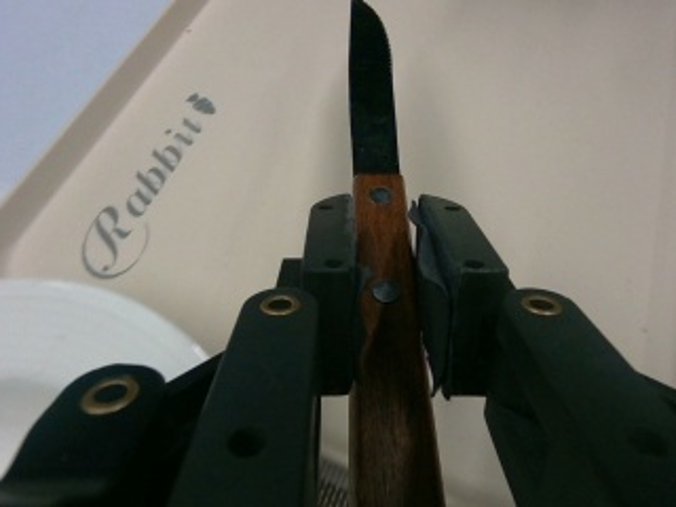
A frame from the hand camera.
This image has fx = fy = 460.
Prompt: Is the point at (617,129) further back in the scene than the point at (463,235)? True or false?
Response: true

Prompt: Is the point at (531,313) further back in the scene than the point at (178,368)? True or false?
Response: false

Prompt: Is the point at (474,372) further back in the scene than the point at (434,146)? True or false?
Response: false

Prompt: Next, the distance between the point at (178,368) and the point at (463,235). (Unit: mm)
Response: 85 millimetres

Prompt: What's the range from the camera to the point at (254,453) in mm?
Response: 51 millimetres

